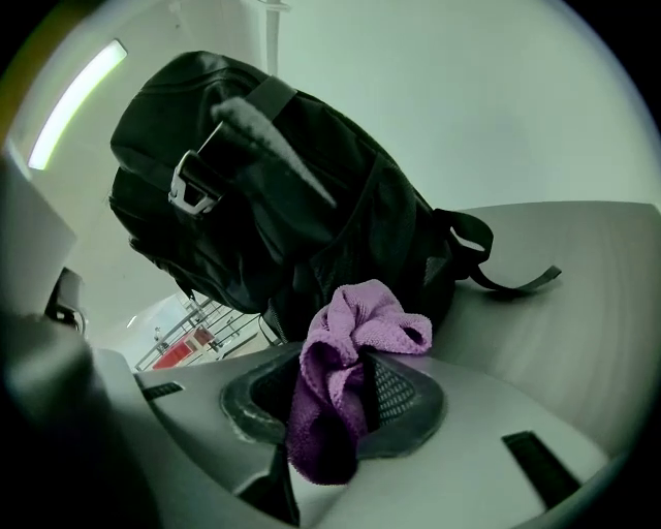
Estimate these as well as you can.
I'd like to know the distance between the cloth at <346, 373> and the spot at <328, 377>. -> 1.3 centimeters
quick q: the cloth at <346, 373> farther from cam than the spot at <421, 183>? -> no
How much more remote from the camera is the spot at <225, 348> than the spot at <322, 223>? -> 275.9 centimeters
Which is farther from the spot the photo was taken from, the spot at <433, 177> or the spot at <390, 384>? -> the spot at <433, 177>
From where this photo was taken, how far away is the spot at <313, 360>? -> 8.4 centimeters
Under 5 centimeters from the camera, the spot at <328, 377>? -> no
